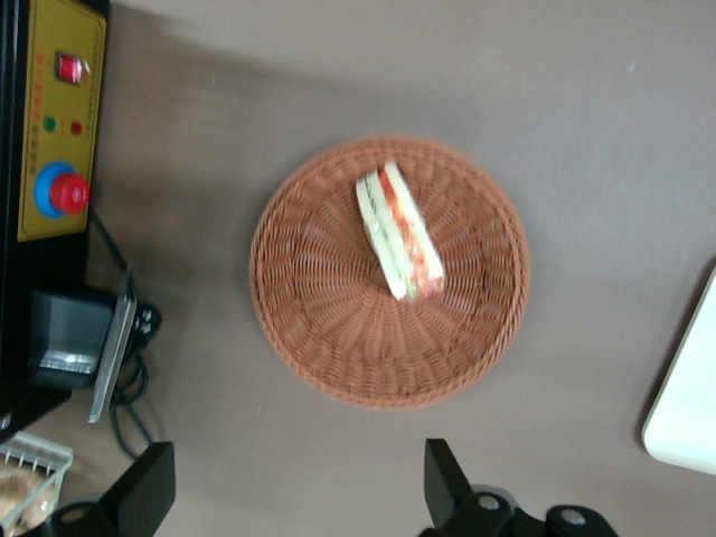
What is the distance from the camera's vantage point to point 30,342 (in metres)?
0.46

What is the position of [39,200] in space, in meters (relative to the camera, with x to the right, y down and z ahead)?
(-0.313, -0.072, 0.420)

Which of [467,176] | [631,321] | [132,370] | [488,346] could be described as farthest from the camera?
[132,370]

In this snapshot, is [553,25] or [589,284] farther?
[589,284]

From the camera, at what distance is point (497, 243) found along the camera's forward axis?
45.6 cm

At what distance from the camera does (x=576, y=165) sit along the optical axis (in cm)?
46.5

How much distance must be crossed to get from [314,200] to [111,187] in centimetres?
24.9

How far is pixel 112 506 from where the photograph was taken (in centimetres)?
10.6

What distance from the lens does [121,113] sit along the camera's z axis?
49.1 centimetres

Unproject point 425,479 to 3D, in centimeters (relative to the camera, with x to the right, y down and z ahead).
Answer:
(2.2, 6.9, 14.5)

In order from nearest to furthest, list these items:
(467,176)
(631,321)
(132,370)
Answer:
(467,176), (631,321), (132,370)

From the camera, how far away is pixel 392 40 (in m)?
0.45

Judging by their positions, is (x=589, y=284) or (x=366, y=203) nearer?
(x=366, y=203)

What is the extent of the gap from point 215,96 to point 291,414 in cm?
39.2

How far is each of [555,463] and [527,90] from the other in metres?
0.45

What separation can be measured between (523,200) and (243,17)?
360 millimetres

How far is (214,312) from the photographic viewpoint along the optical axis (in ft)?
1.75

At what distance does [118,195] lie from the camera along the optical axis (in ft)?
1.68

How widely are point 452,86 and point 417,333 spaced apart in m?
0.27

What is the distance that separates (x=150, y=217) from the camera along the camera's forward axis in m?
0.52

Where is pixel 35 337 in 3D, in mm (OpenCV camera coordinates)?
(-348, 67, 460)

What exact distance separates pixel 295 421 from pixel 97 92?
44.7 centimetres

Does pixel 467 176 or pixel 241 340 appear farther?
pixel 241 340
